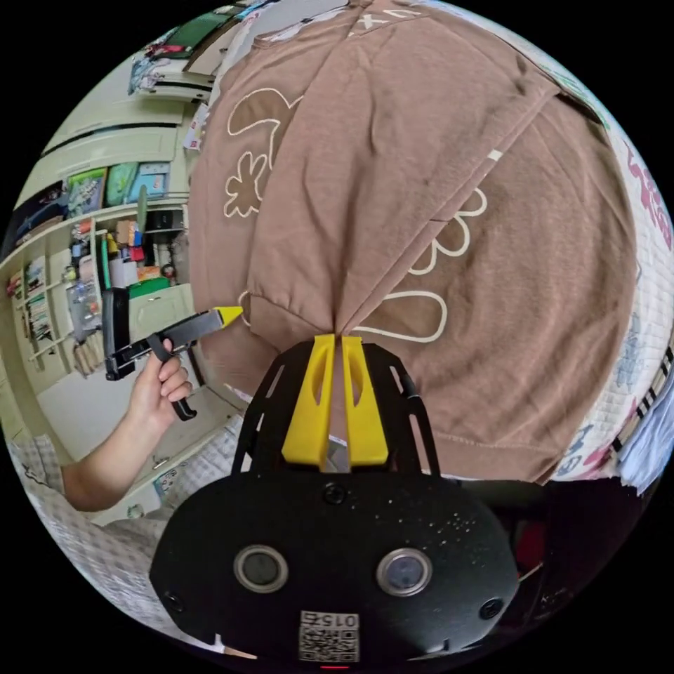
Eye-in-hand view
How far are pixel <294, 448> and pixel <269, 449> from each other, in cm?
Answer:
0.9 cm.
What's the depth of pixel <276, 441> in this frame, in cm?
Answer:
6.4 cm.
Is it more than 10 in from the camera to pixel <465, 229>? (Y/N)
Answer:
N.
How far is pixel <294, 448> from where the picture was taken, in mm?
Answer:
63 mm.
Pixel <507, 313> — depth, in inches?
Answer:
5.6 in.
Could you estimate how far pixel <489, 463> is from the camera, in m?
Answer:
0.185 m.
